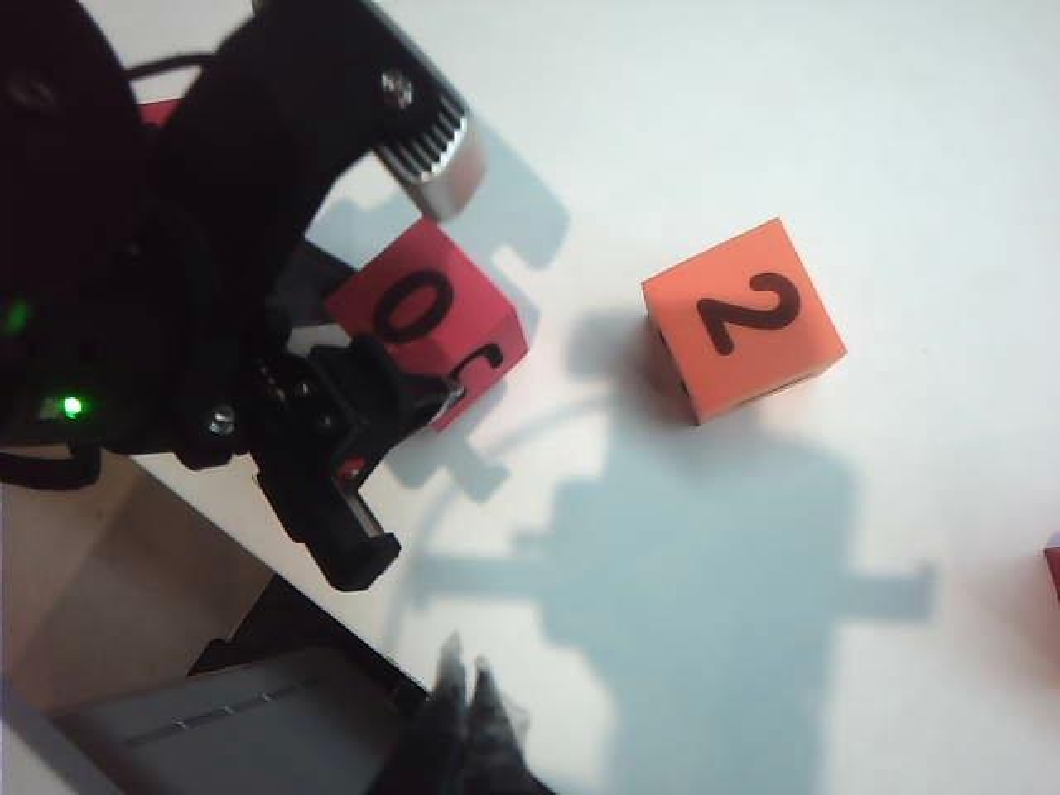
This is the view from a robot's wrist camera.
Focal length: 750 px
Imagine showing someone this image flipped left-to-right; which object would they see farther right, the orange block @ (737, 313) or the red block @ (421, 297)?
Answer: The red block.
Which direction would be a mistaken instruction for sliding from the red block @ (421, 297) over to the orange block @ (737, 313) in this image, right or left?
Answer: Left.
